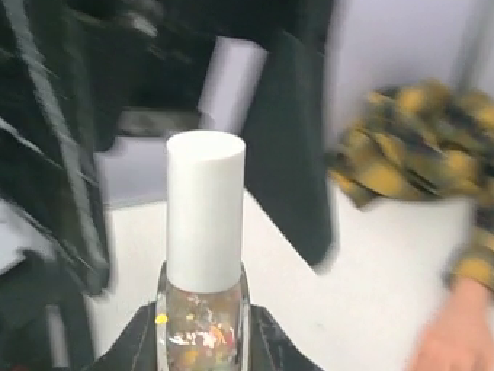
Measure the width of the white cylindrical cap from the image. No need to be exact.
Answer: ~15 mm
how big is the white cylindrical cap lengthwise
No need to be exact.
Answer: ~33 mm
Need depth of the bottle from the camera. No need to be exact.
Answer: ~120 mm
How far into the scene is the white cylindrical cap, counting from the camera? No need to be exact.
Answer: ~107 mm
